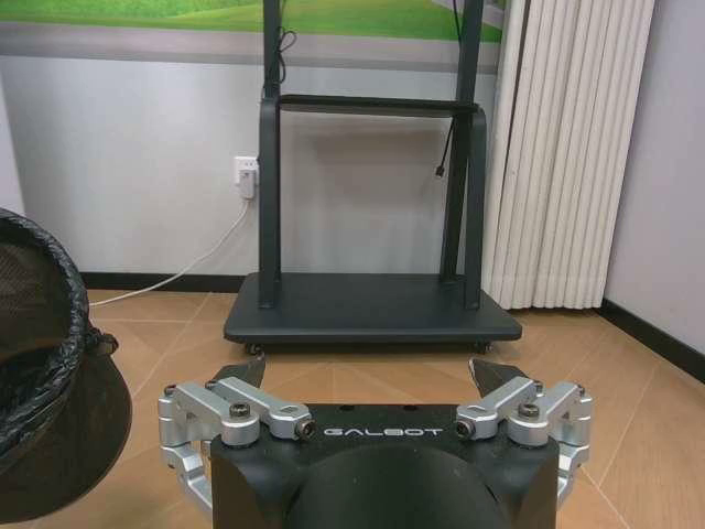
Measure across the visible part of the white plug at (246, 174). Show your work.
Actual size ≈ 12.5 cm
Edge pixels: (246, 157), (246, 198)
Size in the image = 198 − 157 = 41 px
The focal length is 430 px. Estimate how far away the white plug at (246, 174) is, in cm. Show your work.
Distance = focal length × actual size ÷ size in the image = 430 × 12.5 ÷ 41 = 131.1 cm
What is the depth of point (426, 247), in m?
1.378
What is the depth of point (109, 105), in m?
1.227
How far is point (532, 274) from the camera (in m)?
1.259
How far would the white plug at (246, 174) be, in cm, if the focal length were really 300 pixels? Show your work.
Distance = focal length × actual size ÷ size in the image = 300 × 12.5 ÷ 41 = 91.5 cm
